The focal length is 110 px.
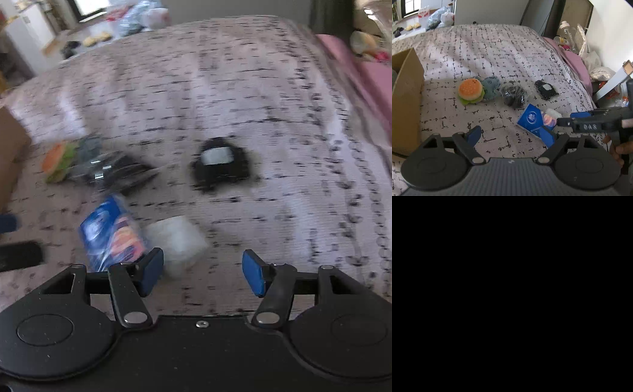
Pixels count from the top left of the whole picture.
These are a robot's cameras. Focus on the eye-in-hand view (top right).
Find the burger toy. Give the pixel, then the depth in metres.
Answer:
(470, 92), 0.205 metres

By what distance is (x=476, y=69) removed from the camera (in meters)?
0.29

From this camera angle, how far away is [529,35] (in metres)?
0.47

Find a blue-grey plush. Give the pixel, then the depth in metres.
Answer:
(490,88), 0.237 metres

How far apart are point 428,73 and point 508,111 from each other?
0.797 ft

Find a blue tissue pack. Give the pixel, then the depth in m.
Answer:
[529,119], 0.215 m

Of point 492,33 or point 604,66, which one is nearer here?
point 492,33

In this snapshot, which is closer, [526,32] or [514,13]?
[526,32]

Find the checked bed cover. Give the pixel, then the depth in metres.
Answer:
[497, 52], 0.350 metres

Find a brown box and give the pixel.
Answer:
(405, 97)

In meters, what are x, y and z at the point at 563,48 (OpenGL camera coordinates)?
(0.332, 0.328, -0.593)

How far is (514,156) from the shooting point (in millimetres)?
194

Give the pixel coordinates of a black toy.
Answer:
[546, 89]

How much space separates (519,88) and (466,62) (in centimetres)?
17.9

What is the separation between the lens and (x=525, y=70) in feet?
1.13

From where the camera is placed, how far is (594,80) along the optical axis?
495 mm

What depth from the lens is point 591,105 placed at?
322mm

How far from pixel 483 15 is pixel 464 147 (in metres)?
1.56

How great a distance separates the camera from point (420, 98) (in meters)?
0.19

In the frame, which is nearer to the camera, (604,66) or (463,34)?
(463,34)

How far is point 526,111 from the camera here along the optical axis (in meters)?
0.22

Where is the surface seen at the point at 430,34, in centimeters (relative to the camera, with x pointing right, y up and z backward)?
(-34.2, 28.0, -32.0)

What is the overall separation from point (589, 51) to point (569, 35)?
0.16m
